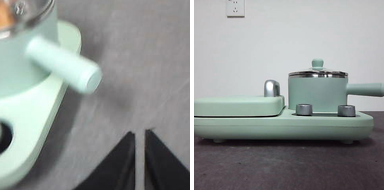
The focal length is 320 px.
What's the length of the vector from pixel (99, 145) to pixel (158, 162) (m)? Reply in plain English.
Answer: It's about 0.315 m.
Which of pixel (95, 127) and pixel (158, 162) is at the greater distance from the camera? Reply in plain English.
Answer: Pixel (95, 127) lies farther out.
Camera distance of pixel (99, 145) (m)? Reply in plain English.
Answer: 0.407 m from the camera.
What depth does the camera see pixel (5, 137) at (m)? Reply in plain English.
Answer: 0.350 m, roughly.
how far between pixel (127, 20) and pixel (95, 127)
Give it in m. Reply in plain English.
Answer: It's about 0.251 m.
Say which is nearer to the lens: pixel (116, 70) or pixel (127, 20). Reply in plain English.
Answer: The closer one is pixel (116, 70).
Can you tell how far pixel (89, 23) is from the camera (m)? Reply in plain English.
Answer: Depth: 0.582 m.
